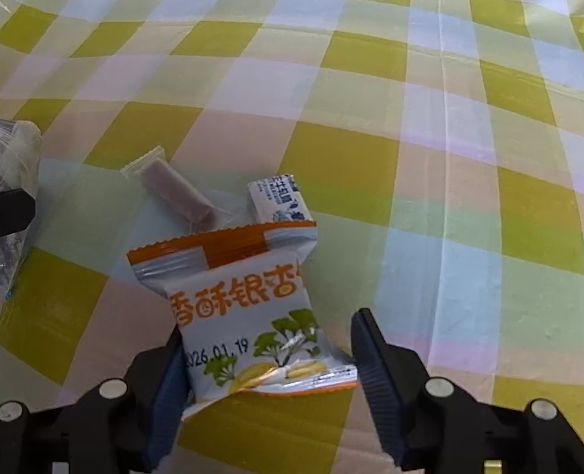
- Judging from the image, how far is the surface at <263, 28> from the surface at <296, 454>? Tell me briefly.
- Estimated: 27 centimetres.
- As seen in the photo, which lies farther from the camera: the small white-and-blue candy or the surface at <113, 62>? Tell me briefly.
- The farther one is the surface at <113, 62>.
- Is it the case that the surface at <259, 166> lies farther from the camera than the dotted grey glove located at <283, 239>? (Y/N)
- This image doesn't seem to have a dotted grey glove in it.
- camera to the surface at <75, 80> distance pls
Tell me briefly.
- That's 23 centimetres.
